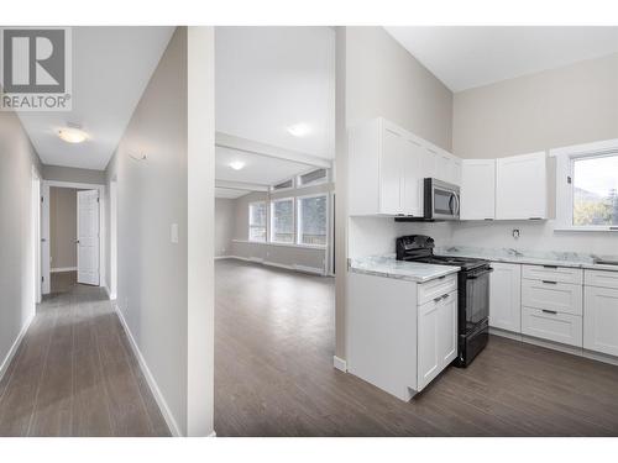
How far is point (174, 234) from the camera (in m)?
1.63
